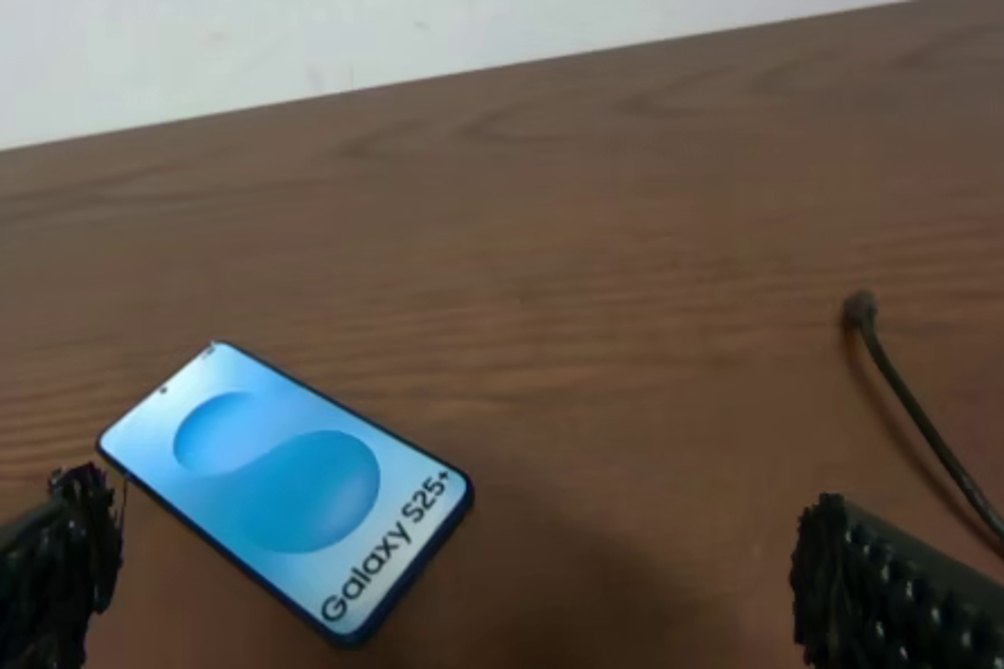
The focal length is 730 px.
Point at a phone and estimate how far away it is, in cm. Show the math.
Location: (320, 498)
Opposite edges: (224, 551), (338, 403)
Apparent size = √((338 − 224)² + (551 − 403)²) = 187 px
Real size ≈ 7.4 cm
Depth = focal length × real size / apparent size = 730 × 7.4 / 187 = 28.9 cm
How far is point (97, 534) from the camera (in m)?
0.099
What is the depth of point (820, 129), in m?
0.458
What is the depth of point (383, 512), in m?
0.274
